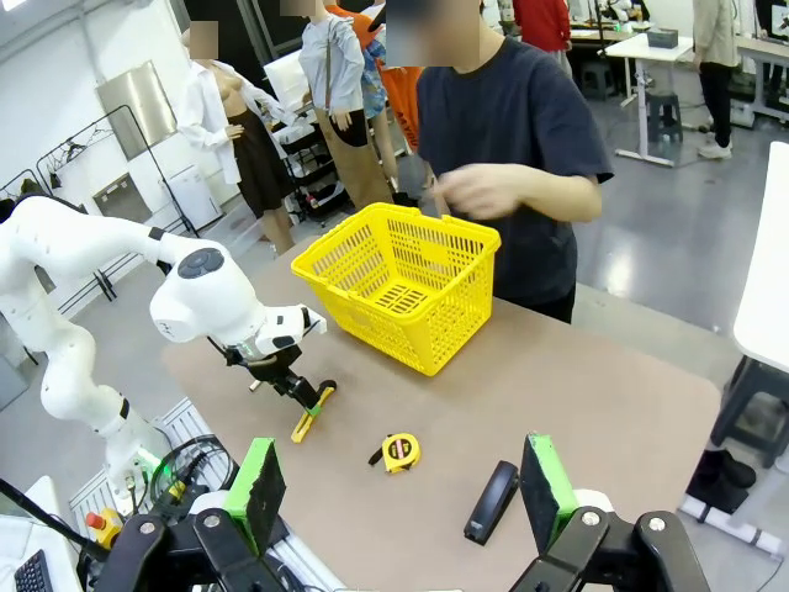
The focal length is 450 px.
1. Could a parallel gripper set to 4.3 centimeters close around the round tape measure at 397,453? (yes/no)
no
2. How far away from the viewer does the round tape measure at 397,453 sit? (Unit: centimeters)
68.4 centimeters
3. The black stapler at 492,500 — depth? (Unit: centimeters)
55.2 centimeters
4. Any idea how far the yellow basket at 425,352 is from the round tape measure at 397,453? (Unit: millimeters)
173 millimeters
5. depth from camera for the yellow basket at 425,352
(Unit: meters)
0.741 meters
